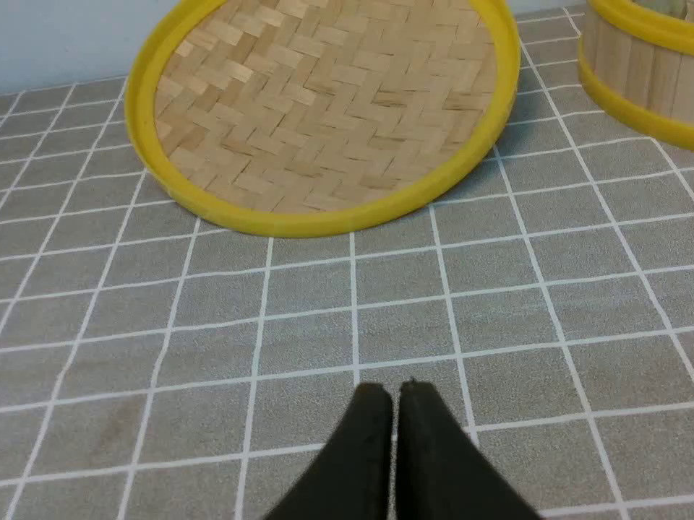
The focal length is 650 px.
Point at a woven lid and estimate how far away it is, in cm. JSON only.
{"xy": [324, 92], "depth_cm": 46.1}
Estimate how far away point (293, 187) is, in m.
0.406
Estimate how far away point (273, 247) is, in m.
0.377
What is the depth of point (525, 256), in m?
0.347
